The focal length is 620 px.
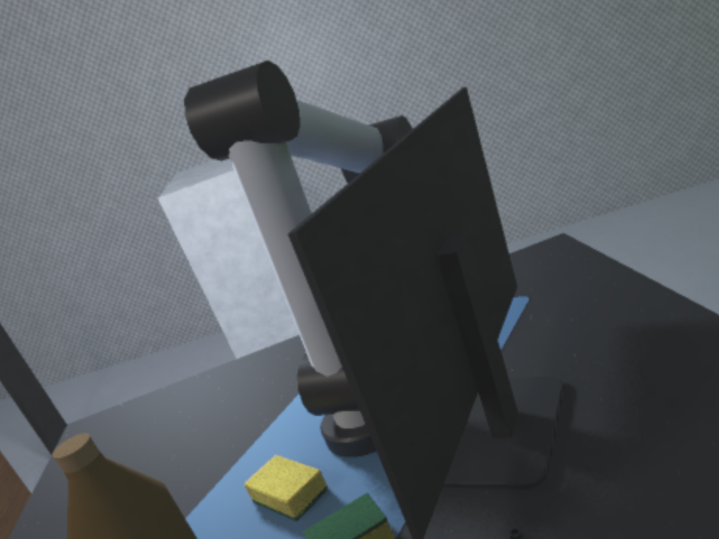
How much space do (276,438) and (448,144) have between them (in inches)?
21.16

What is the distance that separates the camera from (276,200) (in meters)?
0.784

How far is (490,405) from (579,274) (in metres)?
0.492

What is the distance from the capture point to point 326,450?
3.010 feet

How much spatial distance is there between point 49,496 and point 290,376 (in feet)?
1.503

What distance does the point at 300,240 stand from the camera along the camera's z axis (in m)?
0.474

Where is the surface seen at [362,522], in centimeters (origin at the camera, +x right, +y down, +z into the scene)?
(0.3, 29.3, 69.9)

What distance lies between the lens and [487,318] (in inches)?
30.10

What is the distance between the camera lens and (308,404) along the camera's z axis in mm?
877

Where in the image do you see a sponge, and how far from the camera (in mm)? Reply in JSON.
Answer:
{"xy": [286, 486], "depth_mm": 813}

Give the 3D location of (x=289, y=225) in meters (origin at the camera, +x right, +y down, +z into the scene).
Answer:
(-0.088, -0.056, 0.794)

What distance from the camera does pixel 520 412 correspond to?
0.829 metres

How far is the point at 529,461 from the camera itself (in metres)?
0.734

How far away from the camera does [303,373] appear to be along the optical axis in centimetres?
87.8

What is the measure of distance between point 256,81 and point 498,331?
468mm

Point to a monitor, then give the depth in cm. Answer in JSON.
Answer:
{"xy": [429, 317], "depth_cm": 67.2}
